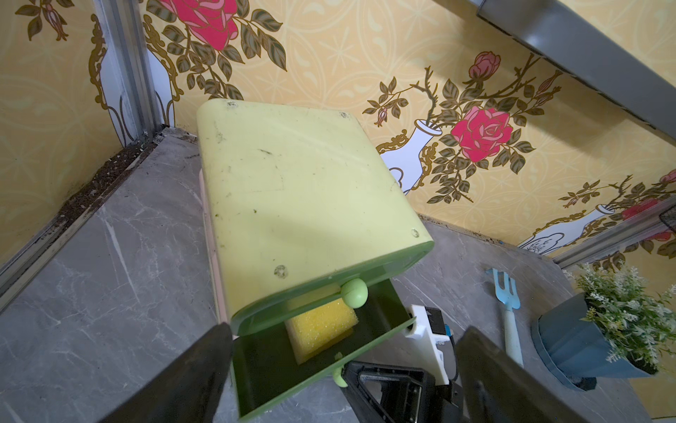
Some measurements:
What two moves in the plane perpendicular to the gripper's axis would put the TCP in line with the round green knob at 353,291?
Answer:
0.5 inches right, then 2.6 inches down
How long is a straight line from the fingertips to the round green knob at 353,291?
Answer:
4.3 inches
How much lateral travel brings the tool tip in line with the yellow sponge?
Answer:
0.6 inches left
